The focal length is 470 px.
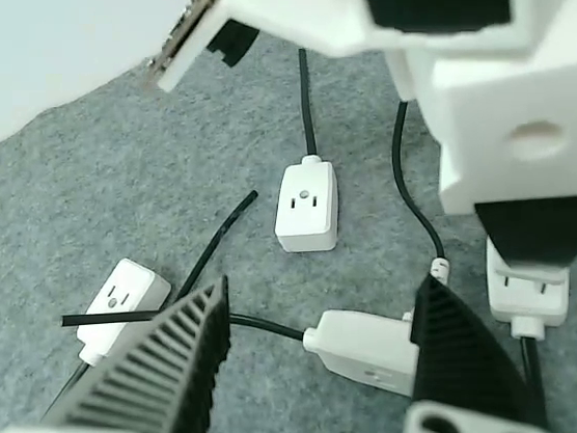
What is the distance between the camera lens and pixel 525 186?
10.0cm

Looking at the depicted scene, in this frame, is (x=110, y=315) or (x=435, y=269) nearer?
(x=435, y=269)

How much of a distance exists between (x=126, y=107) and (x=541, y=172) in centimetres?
37.0

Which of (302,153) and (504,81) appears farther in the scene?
(302,153)

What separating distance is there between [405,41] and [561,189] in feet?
0.151

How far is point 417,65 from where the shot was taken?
99 millimetres

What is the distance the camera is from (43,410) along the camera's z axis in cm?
24.9

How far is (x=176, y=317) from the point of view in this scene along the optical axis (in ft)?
0.326

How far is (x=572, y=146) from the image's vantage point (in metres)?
0.087

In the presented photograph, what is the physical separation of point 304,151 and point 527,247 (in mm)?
191

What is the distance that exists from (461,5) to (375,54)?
278mm

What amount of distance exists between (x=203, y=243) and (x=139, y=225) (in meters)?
0.056

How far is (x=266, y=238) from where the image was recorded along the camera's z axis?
0.882 feet

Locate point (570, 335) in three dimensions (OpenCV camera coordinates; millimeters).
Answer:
(113, 48, 192)

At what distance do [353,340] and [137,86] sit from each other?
1.061 feet

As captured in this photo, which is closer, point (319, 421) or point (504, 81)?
point (504, 81)

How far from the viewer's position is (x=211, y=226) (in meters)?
0.288

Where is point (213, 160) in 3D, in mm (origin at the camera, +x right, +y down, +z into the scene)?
(-53, -39, 324)

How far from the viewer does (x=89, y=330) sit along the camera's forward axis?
246mm

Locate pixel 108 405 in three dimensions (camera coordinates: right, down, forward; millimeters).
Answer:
(-30, 32, 79)

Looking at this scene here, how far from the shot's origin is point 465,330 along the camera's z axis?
101mm

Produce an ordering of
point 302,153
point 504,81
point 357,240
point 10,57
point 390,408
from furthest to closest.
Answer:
point 10,57
point 302,153
point 357,240
point 390,408
point 504,81

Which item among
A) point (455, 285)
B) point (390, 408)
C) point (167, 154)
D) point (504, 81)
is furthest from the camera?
point (167, 154)
